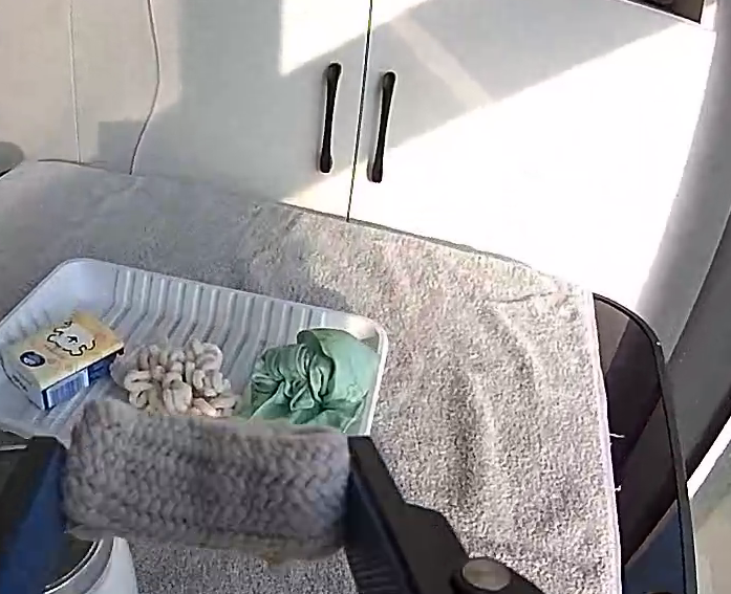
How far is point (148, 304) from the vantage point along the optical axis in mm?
501

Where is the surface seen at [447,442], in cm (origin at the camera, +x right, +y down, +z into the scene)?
(6.0, 10.0, 44.0)

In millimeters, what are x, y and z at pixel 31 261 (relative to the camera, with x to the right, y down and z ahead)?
(-307, -33, 538)

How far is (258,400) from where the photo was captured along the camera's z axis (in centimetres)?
39.7

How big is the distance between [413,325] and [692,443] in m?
0.485

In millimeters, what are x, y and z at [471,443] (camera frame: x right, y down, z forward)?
(76, 100, 436)

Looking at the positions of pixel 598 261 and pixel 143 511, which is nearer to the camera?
pixel 143 511

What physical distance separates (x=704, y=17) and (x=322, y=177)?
0.492 metres

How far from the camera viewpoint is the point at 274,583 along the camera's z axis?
1.071ft

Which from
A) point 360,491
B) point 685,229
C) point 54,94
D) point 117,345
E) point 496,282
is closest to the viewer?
point 360,491

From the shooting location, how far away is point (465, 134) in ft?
2.291

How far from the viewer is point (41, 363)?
393mm

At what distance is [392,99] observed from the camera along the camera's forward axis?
0.693m

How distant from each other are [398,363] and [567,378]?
14.9cm

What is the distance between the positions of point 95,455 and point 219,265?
1.616 ft

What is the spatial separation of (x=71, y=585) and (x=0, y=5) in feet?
2.663

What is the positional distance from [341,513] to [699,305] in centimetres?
72.3

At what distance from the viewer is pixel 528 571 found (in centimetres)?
35.7

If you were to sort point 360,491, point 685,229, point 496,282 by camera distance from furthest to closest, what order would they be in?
point 685,229 → point 496,282 → point 360,491

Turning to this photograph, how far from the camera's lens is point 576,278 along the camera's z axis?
29.74 inches

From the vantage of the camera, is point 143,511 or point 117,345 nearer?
point 143,511

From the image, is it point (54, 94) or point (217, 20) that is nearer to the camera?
point (217, 20)

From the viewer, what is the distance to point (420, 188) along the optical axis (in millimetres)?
742
